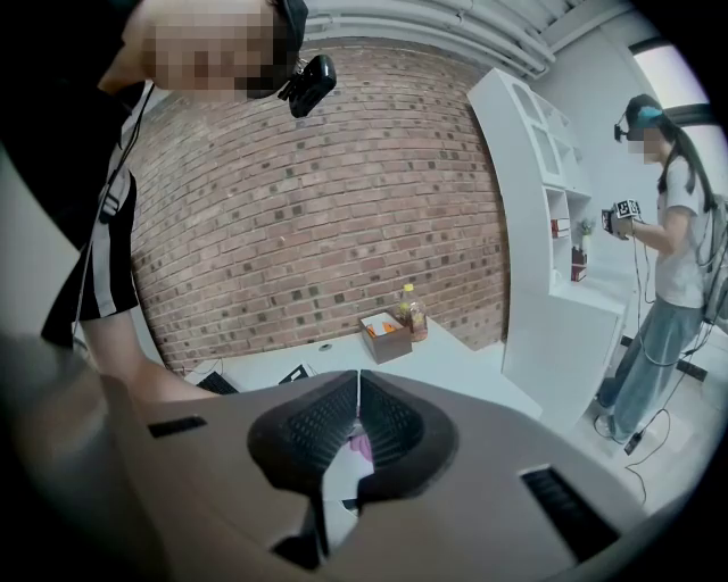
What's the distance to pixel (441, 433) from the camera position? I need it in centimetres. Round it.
It's roughly 5cm from the lens.
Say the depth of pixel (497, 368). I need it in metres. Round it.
0.96m from the camera.
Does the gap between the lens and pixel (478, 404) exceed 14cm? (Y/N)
N
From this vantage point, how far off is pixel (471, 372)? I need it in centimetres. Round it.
38cm or so.
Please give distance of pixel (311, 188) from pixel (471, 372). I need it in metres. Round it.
That's roughly 0.85m.
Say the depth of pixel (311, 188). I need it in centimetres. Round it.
Maybe 65cm.
